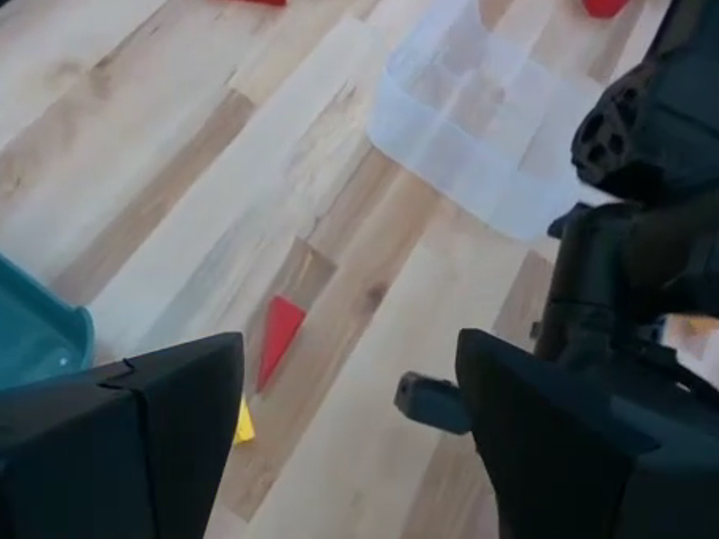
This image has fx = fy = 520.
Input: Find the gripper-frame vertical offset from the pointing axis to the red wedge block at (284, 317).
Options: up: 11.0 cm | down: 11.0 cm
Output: down: 11.0 cm
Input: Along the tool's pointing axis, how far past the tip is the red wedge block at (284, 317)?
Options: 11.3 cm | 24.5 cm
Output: 24.5 cm
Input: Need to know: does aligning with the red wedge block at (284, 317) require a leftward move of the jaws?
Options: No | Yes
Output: Yes
